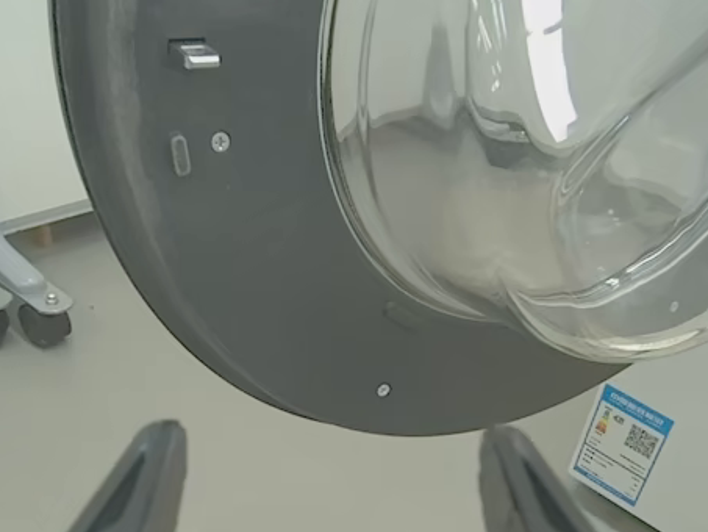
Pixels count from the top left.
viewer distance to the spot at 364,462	76.0 cm
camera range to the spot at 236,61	27.6 cm
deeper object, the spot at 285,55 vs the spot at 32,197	the spot at 32,197
